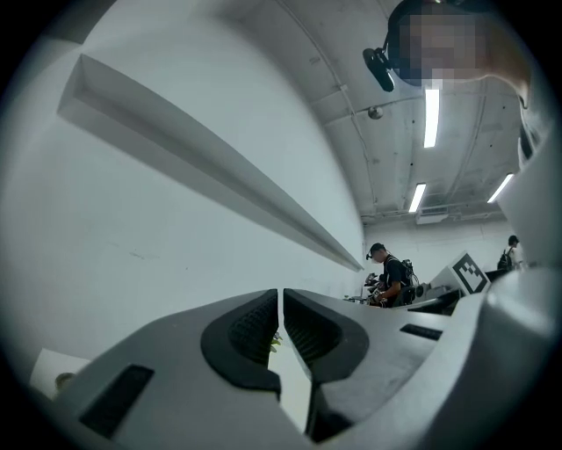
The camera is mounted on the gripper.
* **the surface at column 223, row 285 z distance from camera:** 51 cm
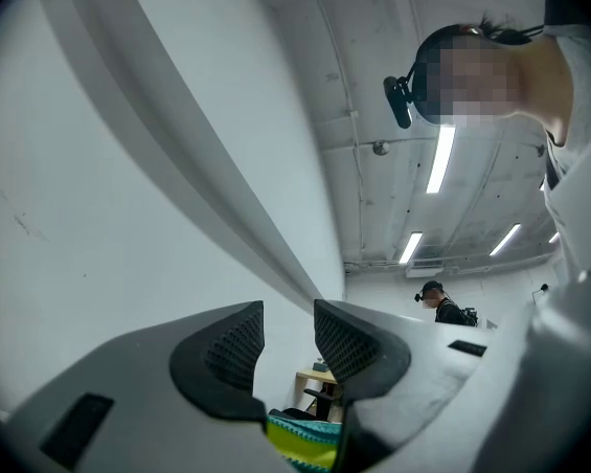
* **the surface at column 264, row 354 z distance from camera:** 79 cm
